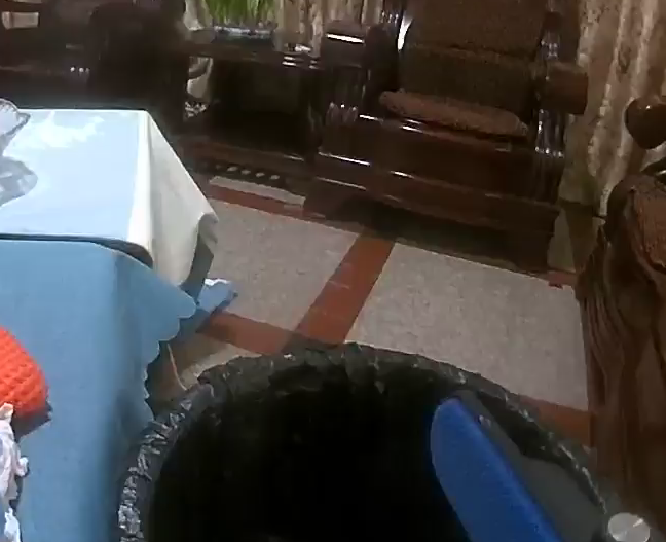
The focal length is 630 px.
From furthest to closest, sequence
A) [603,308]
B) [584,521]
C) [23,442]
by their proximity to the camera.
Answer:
1. [603,308]
2. [23,442]
3. [584,521]

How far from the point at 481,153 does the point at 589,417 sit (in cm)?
86.4

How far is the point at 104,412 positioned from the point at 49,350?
0.093m

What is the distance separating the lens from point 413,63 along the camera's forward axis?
2.322 m

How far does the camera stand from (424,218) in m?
2.188

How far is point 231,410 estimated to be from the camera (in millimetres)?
426

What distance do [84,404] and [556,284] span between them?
5.574 ft

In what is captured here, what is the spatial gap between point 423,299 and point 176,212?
2.618 feet

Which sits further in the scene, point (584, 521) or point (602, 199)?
point (602, 199)

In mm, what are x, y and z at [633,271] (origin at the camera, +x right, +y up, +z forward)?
(673, -12, 1287)

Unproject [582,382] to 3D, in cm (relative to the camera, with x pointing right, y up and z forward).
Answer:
(62.4, -27.4, 146.0)

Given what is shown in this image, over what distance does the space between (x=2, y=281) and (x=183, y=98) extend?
6.642ft

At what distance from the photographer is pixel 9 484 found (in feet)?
1.100

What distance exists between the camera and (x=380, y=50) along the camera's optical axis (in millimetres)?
2125

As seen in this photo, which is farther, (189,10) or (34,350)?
(189,10)

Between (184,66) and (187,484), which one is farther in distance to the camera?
(184,66)

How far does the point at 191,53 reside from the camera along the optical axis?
7.209 ft

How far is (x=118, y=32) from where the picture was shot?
7.243 ft

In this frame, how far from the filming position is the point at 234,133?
241.0 centimetres

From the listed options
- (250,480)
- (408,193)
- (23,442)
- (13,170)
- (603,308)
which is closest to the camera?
(23,442)

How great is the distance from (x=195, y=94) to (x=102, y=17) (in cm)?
57.4

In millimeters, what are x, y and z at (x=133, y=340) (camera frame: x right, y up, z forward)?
(-192, -70, 591)

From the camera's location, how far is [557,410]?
4.438 ft
